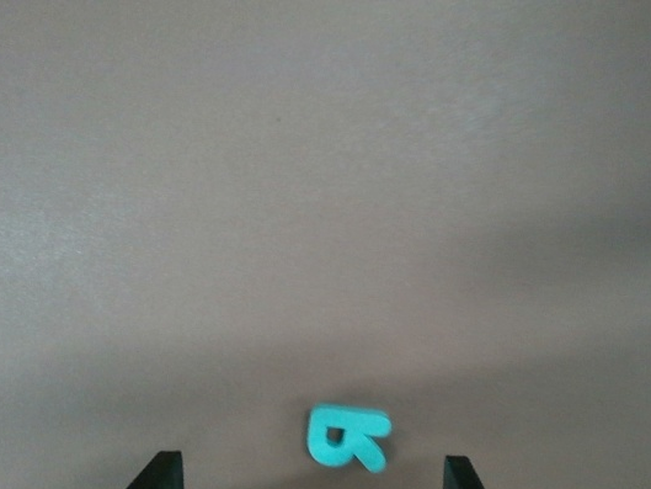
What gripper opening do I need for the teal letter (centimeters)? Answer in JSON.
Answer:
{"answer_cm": 3.0}
